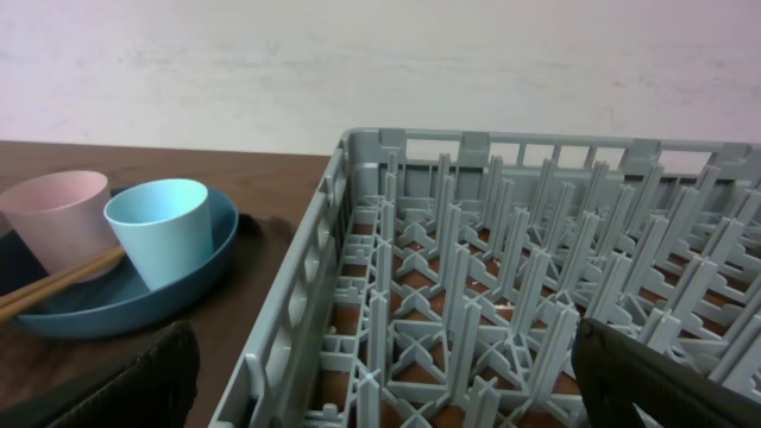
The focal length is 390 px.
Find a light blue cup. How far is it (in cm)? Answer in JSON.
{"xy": [159, 255], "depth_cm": 29.6}
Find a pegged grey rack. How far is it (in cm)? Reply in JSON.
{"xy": [514, 263], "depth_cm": 33.6}
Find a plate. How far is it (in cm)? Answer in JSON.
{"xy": [125, 309], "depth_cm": 27.7}
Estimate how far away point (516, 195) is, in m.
0.459
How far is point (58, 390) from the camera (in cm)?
6.2
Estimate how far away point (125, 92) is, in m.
0.601
